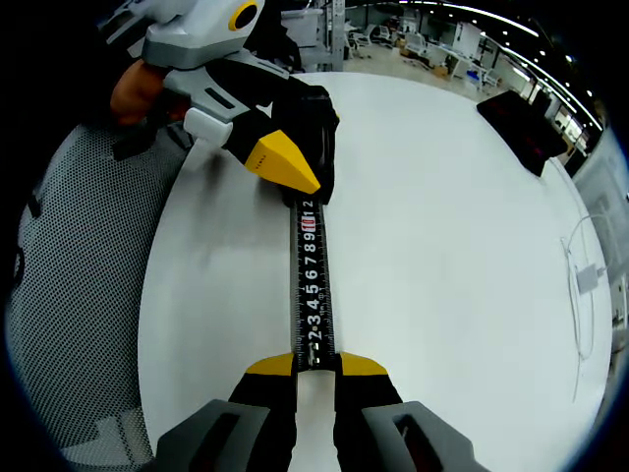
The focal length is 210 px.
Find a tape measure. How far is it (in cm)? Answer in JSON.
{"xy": [313, 329], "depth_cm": 11.3}
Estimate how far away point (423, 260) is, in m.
0.148
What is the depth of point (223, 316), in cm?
13.4
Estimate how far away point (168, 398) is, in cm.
10.3
